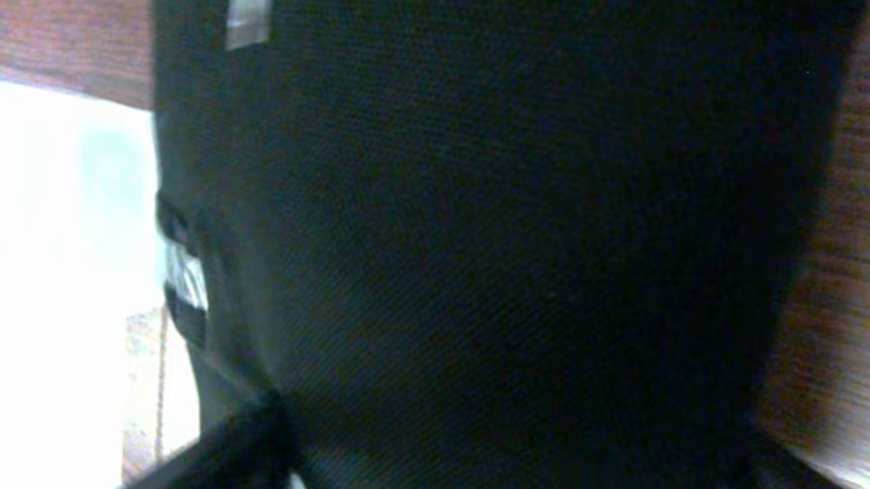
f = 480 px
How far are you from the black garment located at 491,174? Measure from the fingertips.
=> About 52 mm.
